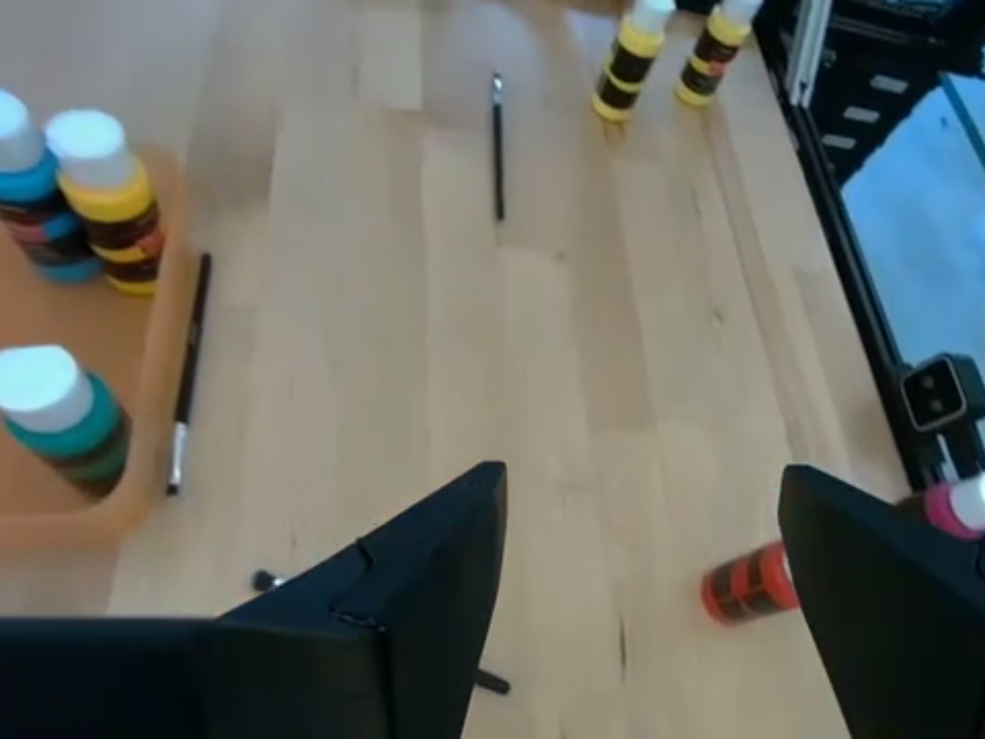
The gap from the gripper tips to the yellow paint bottle at (641, 37) is around 44.8 cm.
